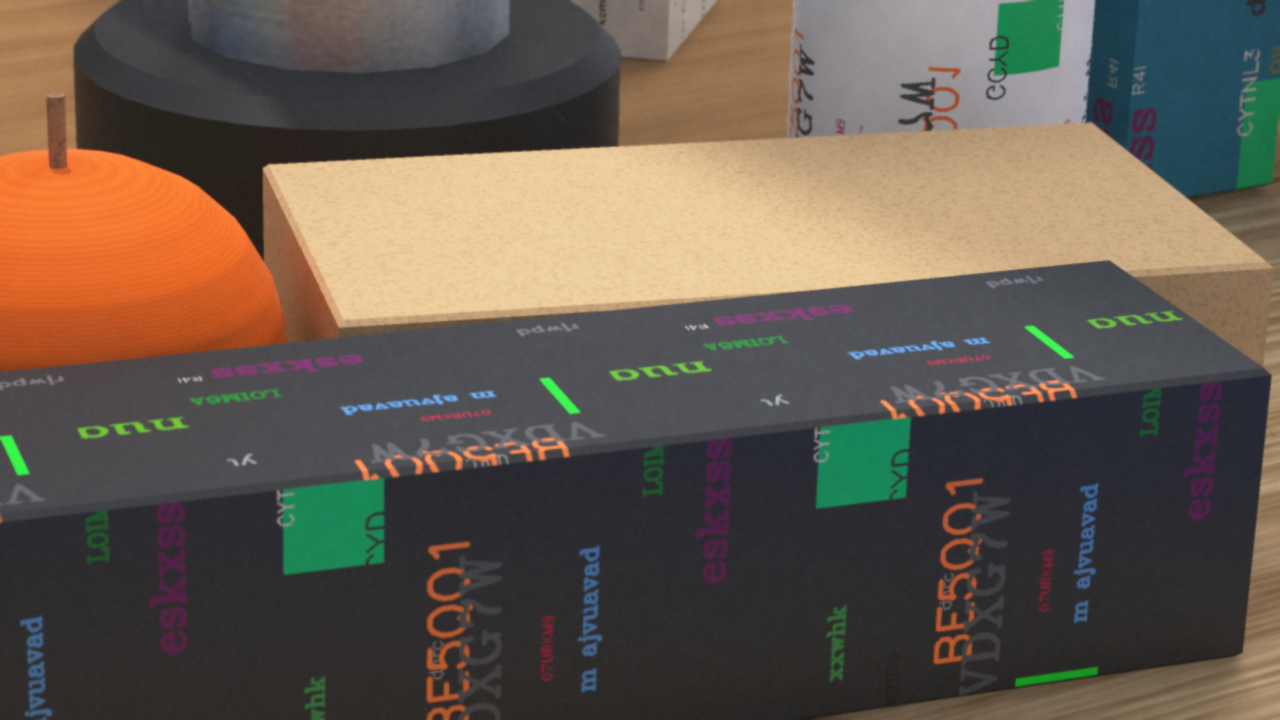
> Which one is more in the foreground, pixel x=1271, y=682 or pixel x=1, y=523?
pixel x=1, y=523
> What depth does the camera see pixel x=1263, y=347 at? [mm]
491
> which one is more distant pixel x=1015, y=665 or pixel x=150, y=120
pixel x=150, y=120
